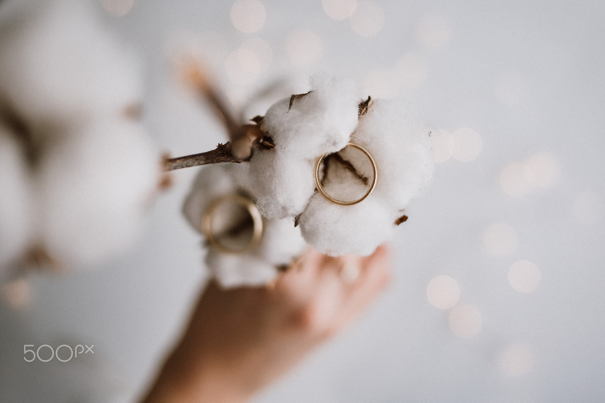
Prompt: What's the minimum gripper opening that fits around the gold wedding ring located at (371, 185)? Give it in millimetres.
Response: approx. 21 millimeters

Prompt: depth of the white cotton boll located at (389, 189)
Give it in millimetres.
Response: approx. 128 millimeters

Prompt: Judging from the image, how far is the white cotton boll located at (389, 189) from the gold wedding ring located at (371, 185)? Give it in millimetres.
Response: approx. 7 millimeters

